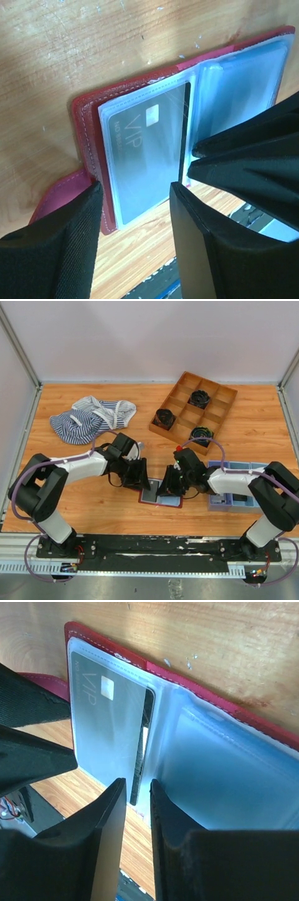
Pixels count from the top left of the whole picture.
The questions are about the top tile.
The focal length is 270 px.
<question>Guess how far pixel x=105, y=220 is from the lens. (in centimetres) Return JSON.</question>
<answer>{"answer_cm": 17.0}</answer>
<question>From the camera, how far is the dark grey VIP card near x=141, y=149 in centimetres? Return JSON.</question>
<answer>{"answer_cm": 15.2}</answer>
<question>Pixel x=137, y=186 is how far from the camera in centimetres? Return JSON.</question>
<answer>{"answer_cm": 16.8}</answer>
<question>For this photo, is pixel x=101, y=238 or pixel x=60, y=252 closer to the camera? Return JSON.</question>
<answer>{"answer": "pixel x=60, y=252"}</answer>
<question>From where this photo was taken, how far away is pixel x=130, y=97 in centimetres? Return JSON.</question>
<answer>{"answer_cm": 12.7}</answer>
